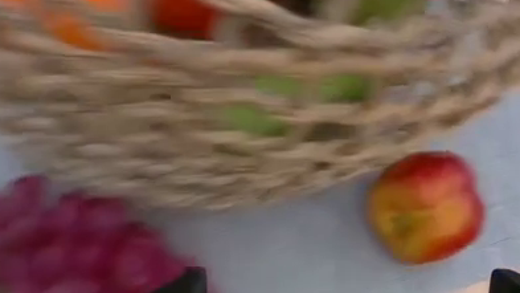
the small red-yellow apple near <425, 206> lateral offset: right 4.6 cm
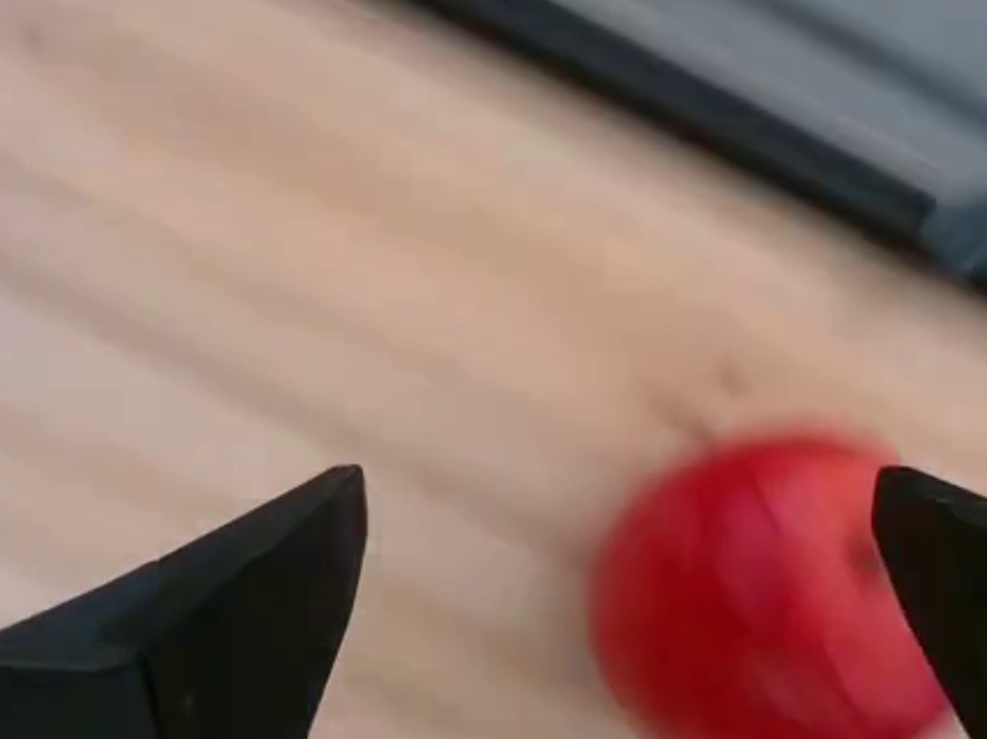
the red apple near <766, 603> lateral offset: right 2.9 cm
